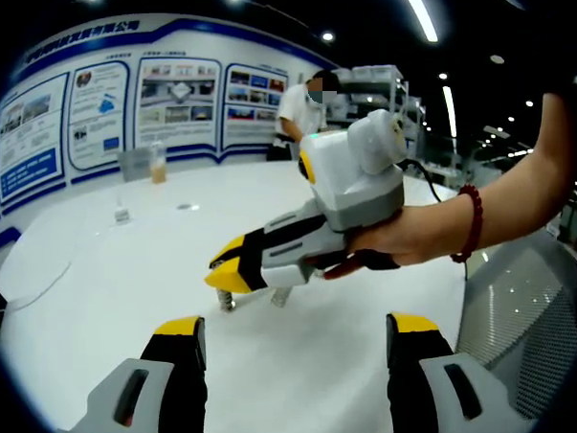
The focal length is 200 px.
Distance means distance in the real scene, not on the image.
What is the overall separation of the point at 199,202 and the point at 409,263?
0.52 m

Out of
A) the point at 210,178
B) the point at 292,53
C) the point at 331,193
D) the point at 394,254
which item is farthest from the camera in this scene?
the point at 292,53

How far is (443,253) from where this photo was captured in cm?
13.8

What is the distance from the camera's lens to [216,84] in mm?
1849

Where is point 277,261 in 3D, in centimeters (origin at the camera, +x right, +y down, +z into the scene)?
(-0.8, 3.2, 14.3)

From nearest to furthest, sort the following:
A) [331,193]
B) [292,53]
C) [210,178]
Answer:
[331,193]
[210,178]
[292,53]

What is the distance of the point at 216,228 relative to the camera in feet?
1.27

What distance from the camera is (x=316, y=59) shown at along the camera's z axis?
2.61 meters

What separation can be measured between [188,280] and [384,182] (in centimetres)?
25.2

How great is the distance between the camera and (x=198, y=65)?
1.59 meters

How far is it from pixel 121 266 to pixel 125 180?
132.5cm

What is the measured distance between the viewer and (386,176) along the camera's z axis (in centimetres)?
12.2

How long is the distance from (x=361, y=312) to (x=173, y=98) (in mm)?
2312

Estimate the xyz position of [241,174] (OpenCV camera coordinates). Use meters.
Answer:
(-0.215, -0.192, 0.903)

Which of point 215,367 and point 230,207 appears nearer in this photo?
point 215,367

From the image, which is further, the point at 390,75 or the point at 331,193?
the point at 390,75

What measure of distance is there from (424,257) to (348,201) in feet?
0.30

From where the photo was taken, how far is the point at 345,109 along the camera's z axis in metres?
2.41

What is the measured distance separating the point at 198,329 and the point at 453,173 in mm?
5671

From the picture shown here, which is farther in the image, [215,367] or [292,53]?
[292,53]

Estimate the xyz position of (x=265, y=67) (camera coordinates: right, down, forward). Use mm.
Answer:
(-309, -1964, 2141)

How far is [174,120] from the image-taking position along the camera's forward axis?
1.71 m

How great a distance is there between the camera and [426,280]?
0.838 ft
